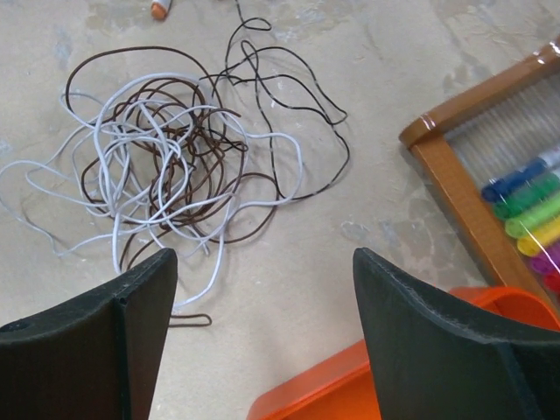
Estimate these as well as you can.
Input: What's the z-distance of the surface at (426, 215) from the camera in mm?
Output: 269 millimetres
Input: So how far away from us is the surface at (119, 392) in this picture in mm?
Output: 91 millimetres
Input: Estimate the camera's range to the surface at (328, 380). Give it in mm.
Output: 205 millimetres
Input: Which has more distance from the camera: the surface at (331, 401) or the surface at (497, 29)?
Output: the surface at (497, 29)
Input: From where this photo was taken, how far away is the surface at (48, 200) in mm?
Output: 278 millimetres
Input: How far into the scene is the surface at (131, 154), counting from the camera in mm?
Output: 284 millimetres
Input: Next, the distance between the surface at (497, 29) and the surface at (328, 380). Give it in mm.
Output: 286 millimetres
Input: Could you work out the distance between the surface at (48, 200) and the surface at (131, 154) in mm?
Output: 71 millimetres
